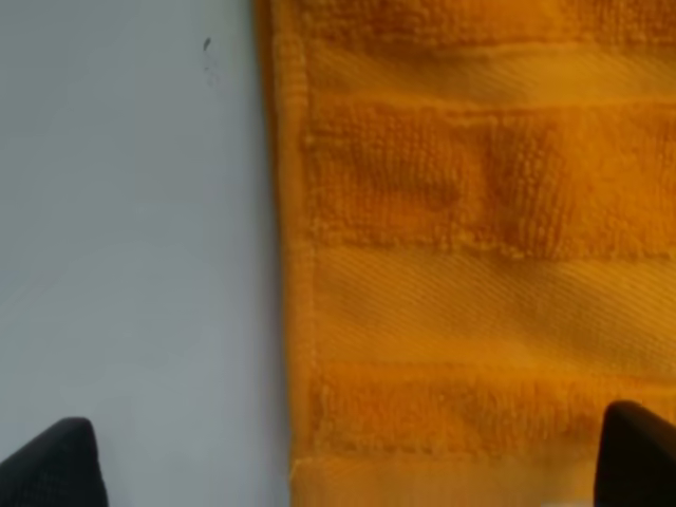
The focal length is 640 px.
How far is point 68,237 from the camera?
0.442ft

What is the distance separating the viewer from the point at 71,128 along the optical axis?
12.5 cm

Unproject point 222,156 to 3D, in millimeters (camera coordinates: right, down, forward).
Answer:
(-24, -20, 129)

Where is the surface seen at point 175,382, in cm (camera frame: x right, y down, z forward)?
(-3.8, 2.9, 14.8)

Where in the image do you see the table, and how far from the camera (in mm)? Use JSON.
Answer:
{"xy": [128, 265], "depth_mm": 138}

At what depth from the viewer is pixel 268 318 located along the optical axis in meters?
0.143

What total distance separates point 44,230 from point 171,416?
0.051 metres

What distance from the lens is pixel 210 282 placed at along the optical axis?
139 mm

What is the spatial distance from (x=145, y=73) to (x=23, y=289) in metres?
0.055

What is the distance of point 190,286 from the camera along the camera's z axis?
139 millimetres

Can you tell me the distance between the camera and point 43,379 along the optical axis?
15.0cm

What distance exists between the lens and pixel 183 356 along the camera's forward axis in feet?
0.479

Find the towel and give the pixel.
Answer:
[486, 190]

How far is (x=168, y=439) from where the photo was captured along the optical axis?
0.154 meters

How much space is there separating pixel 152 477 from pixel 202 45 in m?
0.102
